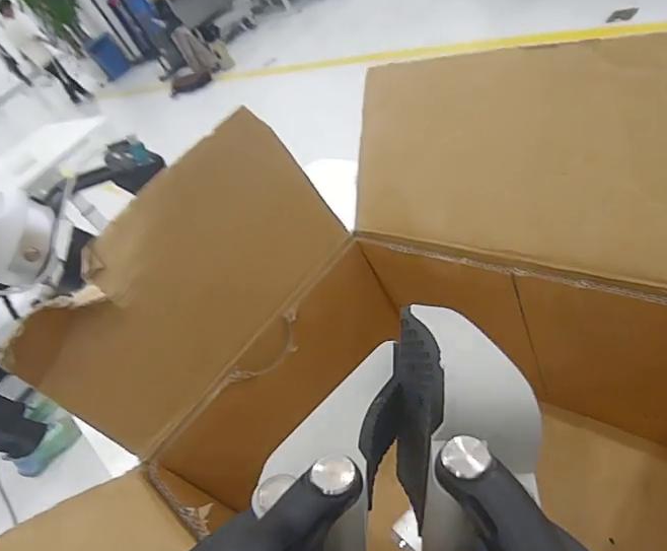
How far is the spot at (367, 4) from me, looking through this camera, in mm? about 3991 millimeters
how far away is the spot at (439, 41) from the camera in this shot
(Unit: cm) about 284.0 centimeters
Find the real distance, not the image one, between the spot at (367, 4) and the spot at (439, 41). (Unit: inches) about 55.9 inches
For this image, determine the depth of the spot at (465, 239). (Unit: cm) about 31.6 centimeters
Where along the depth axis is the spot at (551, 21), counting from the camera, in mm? about 2373 millimeters
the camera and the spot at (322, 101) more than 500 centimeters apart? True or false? false
